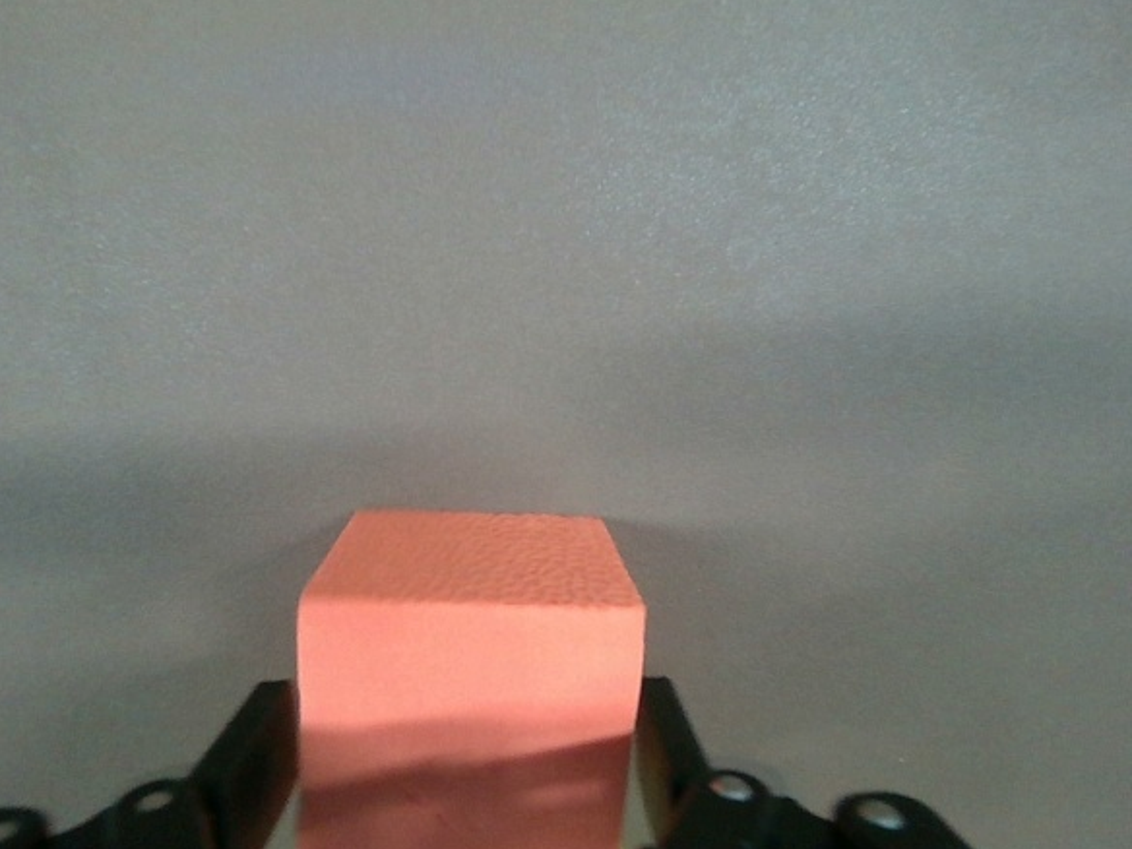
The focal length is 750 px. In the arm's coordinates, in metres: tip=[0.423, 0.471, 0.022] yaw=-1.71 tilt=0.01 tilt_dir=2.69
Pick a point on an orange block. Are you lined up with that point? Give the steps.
Orange block: pixel (468, 691)
Where the gripper would land: (466, 702)
Gap right in the picture ≈ 0.002 m
Gap up in the picture ≈ 0.019 m
Picture right, in the arm's axes = (cos(yaw), sin(yaw)) = (cos(-1.71), sin(-1.71)) = (-0.139, -0.990)
Picture up, in the arm's axes = (-sin(yaw), cos(yaw)) = (0.990, -0.139)
Move = gap right × picture right + gap up × picture up = 0.002 × (-0.139, -0.990) + 0.019 × (0.990, -0.139) = (0.019, -0.005) m
Goal = tip + move = (0.423, 0.471) + (0.019, -0.005) = (0.442, 0.466) m
Length of the move = √(0.019² + (-0.005)²) = 0.01965 m
Lined up (within 0.02 m)? 0.01965 < 0.02, so yes
